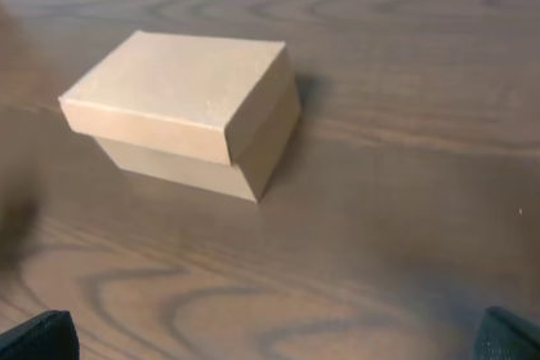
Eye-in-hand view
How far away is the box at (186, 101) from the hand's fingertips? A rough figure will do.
Approx. 313 mm.
